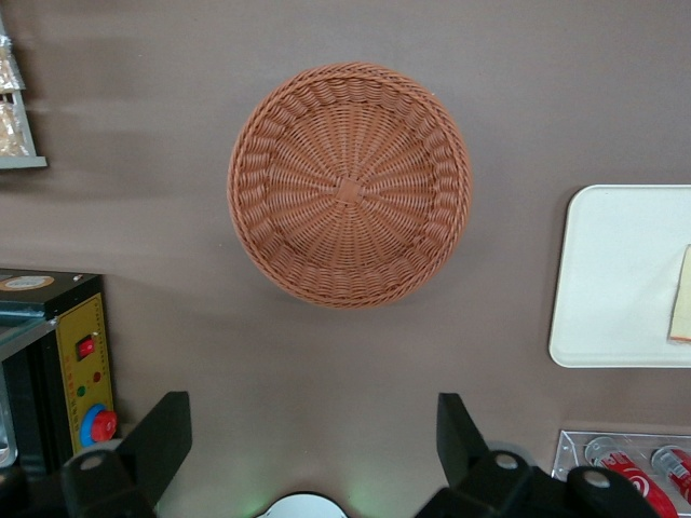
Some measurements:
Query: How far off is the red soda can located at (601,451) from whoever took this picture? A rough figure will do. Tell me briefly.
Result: About 641 millimetres from the camera.
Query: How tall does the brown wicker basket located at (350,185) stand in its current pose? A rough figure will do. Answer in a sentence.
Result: I'd say 61 millimetres.
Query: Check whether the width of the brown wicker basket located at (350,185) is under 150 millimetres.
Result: No.
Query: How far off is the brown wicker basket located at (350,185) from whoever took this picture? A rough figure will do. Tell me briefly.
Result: Maybe 539 millimetres.
